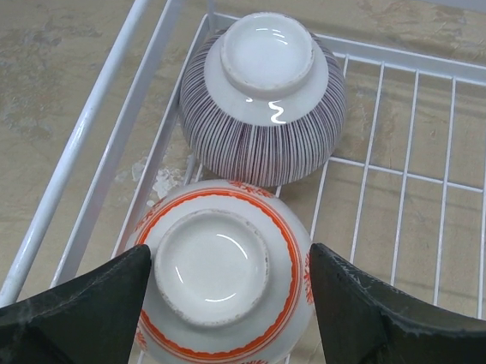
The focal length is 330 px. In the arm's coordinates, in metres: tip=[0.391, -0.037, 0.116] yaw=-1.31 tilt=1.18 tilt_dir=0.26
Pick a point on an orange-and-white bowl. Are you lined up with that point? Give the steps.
Orange-and-white bowl: at (218, 287)
Spot straight below the gripper: (229, 251)
Offset right in the image ≈ -0.004 m
Offset up in the image ≈ -0.016 m
Image right, in the arm's axes = (cos(yaw), sin(yaw)) = (cos(-1.31), sin(-1.31)) = (0.258, -0.966)
Image up, in the arm's axes = (-sin(yaw), cos(yaw)) = (0.966, 0.258)
Move = offset right * image right + offset up * image up = -0.004 * (0.258, -0.966) + (-0.016) * (0.966, 0.258) = (-0.016, 0.000) m
Goal = tip + move = (0.391, -0.037) + (-0.016, 0.000) = (0.375, -0.037) m
Distance to move = sqrt((-0.016)^2 + 0.000^2) = 0.016 m
Lined up (within 0.02 m)? 0.016 < 0.02, so yes
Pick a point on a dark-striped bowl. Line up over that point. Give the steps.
Dark-striped bowl: at (265, 107)
Spot straight below the gripper: (229, 251)
Offset right in the image ≈ 0.017 m
Offset up in the image ≈ 0.075 m
Image right, in the arm's axes = (cos(yaw), sin(yaw)) = (cos(-1.31), sin(-1.31)) = (0.258, -0.966)
Image up, in the arm's axes = (-sin(yaw), cos(yaw)) = (0.966, 0.258)
Move = offset right * image right + offset up * image up = 0.017 * (0.258, -0.966) + 0.075 * (0.966, 0.258) = (0.077, 0.003) m
Goal = tip + move = (0.391, -0.037) + (0.077, 0.003) = (0.468, -0.034) m
Distance to move = sqrt(0.077^2 + 0.003^2) = 0.077 m
Lined up before the move (within 0.02 m)? 0.077 >= 0.02, so no
